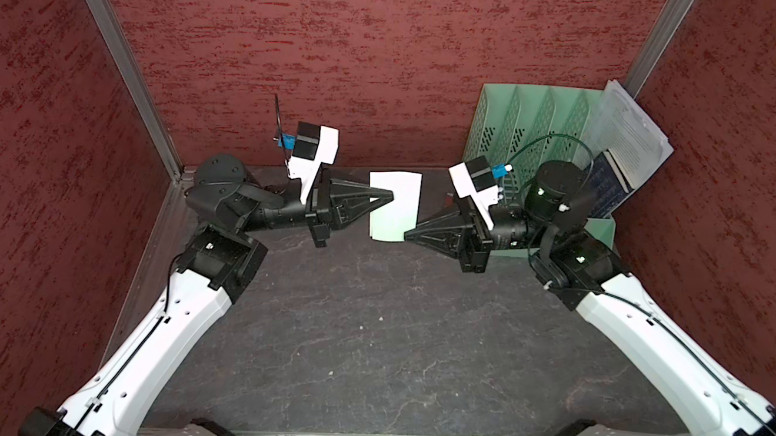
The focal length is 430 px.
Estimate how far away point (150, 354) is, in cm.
43.2
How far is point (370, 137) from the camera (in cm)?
118.5
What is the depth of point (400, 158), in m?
1.240
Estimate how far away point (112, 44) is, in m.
0.940
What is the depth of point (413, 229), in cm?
56.5
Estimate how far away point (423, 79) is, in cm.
103.9
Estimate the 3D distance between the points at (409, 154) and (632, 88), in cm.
56.6
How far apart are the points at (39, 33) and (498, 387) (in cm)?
107.1
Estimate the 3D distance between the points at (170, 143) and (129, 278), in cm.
38.4
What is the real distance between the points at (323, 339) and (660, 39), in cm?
99.3
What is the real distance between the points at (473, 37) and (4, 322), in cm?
102.6
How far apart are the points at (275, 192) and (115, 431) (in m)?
0.288
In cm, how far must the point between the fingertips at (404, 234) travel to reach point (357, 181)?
10.5
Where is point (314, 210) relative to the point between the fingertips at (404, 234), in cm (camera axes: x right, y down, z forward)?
-11.2, -3.3, -8.6
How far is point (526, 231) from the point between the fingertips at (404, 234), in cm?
15.8
